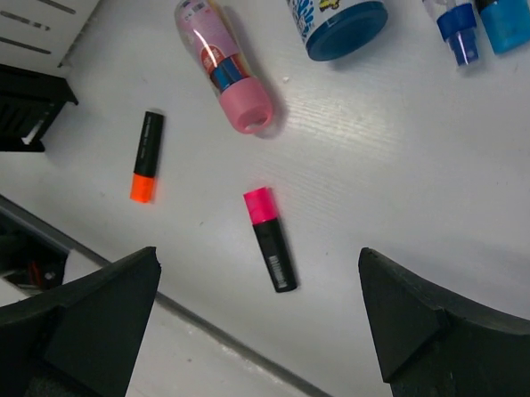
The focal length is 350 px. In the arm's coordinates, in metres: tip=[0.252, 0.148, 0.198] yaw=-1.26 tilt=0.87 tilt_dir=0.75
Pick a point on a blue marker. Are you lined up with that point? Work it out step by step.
Blue marker: pixel (458, 20)
Going straight down, the gripper lands at: (358, 213)
Gap right in the picture ≈ 0.071 m
Gap up in the picture ≈ 0.142 m
Picture right, in the arm's axes = (cos(yaw), sin(yaw)) = (cos(-1.26), sin(-1.26)) = (0.306, -0.952)
Picture up, in the arm's axes = (-sin(yaw), cos(yaw)) = (0.952, 0.306)
Move = gap right × picture right + gap up × picture up = 0.071 × (0.306, -0.952) + 0.142 × (0.952, 0.306) = (0.157, -0.024) m
Target = tip + move = (0.252, 0.148) + (0.157, -0.024) = (0.409, 0.124) m
Length of the move = √(0.157² + (-0.024)²) = 0.159 m
Lined up (within 0.02 m)? 0.159 ≥ 0.02, so no
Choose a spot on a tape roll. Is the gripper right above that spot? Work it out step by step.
Tape roll: pixel (340, 15)
Going straight down, the gripper lands at: (358, 213)
Gap right in the picture ≈ -0.001 m
Gap up in the picture ≈ 0.143 m
Picture right, in the arm's axes = (cos(yaw), sin(yaw)) = (cos(-1.26), sin(-1.26)) = (0.306, -0.952)
Picture up, in the arm's axes = (-sin(yaw), cos(yaw)) = (0.952, 0.306)
Move = gap right × picture right + gap up × picture up = -0.001 × (0.306, -0.952) + 0.143 × (0.952, 0.306) = (0.136, 0.045) m
Target = tip + move = (0.252, 0.148) + (0.136, 0.045) = (0.388, 0.193) m
Length of the move = √(0.136² + 0.045²) = 0.143 m
Lined up (within 0.02 m)? 0.143 ≥ 0.02, so no
